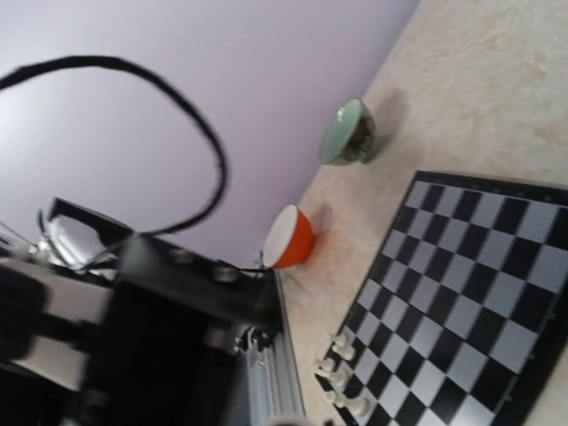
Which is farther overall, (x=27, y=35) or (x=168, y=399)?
(x=27, y=35)

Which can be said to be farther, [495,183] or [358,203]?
[358,203]

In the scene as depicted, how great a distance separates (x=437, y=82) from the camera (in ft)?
2.032

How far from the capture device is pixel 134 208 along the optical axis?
0.958 metres

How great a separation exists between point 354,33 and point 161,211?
21.66 inches

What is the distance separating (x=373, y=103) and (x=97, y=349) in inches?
28.85

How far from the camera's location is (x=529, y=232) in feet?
1.096

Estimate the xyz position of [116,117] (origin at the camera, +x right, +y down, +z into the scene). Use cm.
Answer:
(-33.0, -19.3, 87.6)

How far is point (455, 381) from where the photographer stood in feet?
1.104

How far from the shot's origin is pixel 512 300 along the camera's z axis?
1.053ft

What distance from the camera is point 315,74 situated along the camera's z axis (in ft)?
2.918

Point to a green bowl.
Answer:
(348, 133)

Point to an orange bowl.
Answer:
(288, 238)

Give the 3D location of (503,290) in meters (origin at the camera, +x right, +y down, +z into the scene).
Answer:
(0.177, 0.061, 0.334)

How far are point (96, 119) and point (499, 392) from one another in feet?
2.779

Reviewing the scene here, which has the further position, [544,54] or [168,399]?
[544,54]

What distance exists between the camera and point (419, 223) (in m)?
0.486

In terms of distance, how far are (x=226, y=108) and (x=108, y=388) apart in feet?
2.550

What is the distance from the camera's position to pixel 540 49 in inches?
16.90
